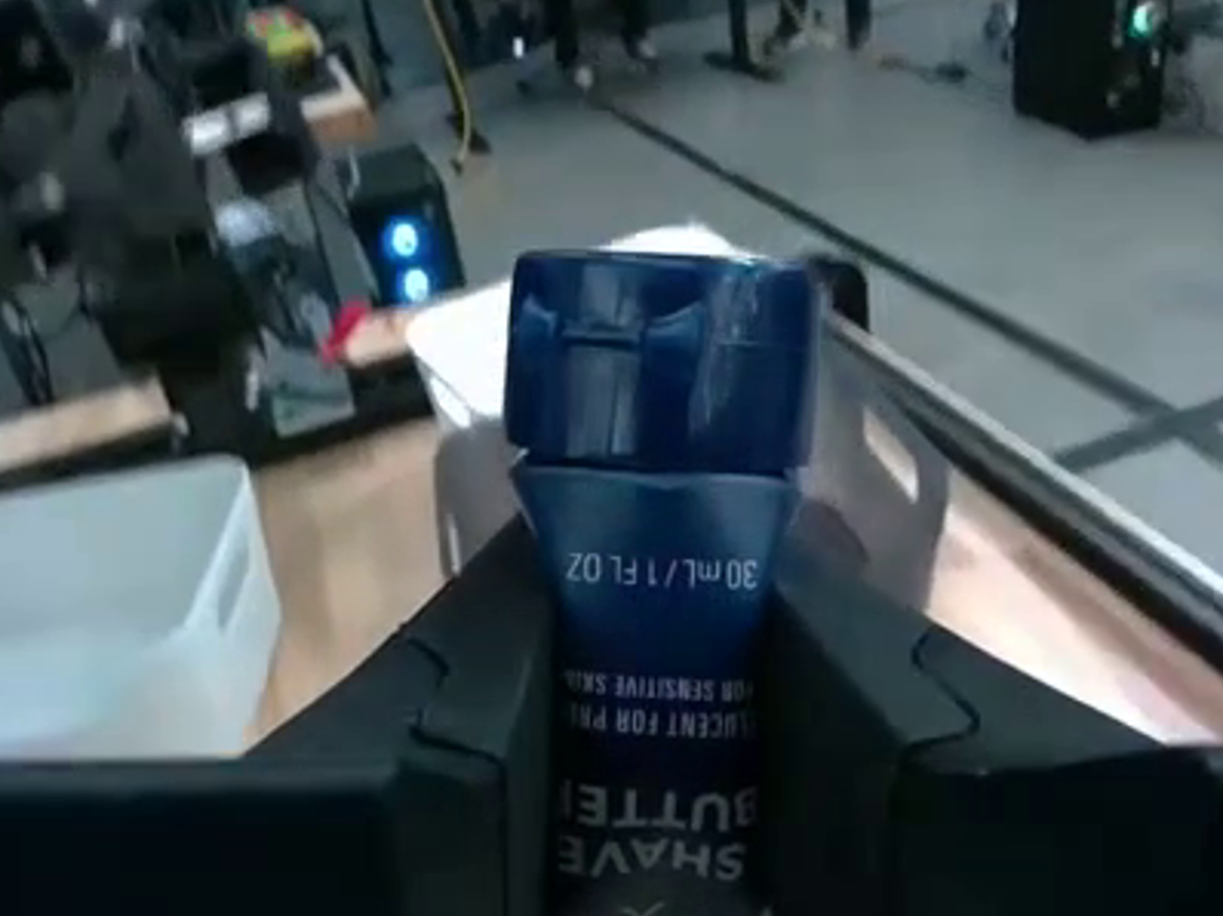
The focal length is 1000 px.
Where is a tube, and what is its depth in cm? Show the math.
Position in the image: (652, 594)
Opposite edges: (639, 871), (666, 257)
Size in pixels = √((666 − 639)² + (871 − 257)²) = 615 px
Real size ≈ 5.3 cm
Distance from the camera = focal length × real size / size in pixels = 1000 × 5.3 / 615 = 8.6 cm
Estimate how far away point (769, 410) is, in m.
0.086
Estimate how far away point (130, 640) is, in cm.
50.0
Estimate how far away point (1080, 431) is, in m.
1.894
